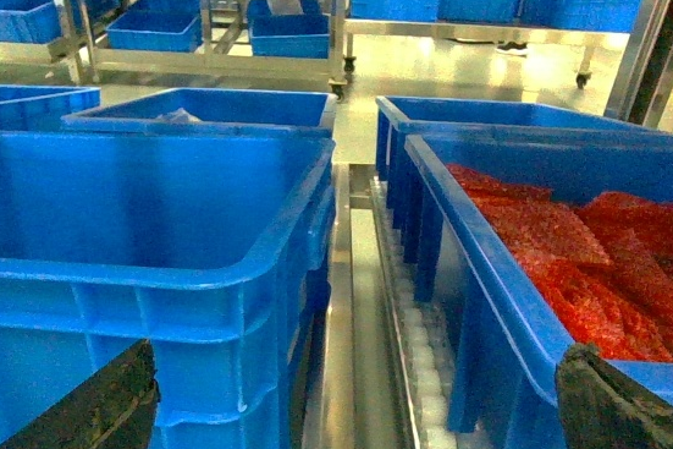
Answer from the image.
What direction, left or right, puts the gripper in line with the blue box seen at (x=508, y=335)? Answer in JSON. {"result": "right"}
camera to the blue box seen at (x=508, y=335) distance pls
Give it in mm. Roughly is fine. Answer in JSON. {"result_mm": 217}
